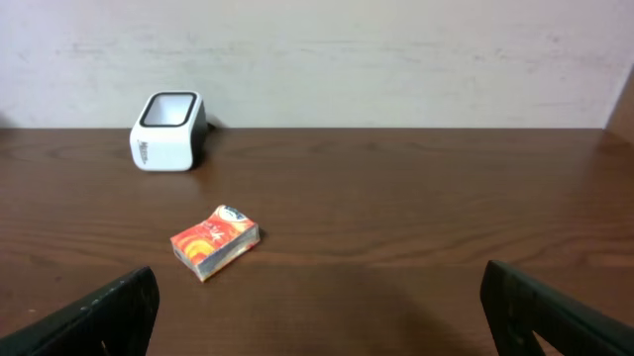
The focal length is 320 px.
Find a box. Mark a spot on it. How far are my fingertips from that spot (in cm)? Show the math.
Where the fingertips would meet: pixel (313, 294), depth ≈ 9.5 cm
Box: pixel (214, 241), depth ≈ 30.2 cm
Forward = object depth − fingertip depth = 30.2 − 9.5 = 20.7 cm
Right of the fingertips ≈ -9.4 cm
Down from the fingertips ≈ 2.7 cm
Total distance = √(forward² + right² + down²) = √(20.7² + (-9.4)² + 2.7²) = 22.9 cm
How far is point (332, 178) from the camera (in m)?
0.449
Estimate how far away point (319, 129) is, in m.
0.594
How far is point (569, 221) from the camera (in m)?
0.365
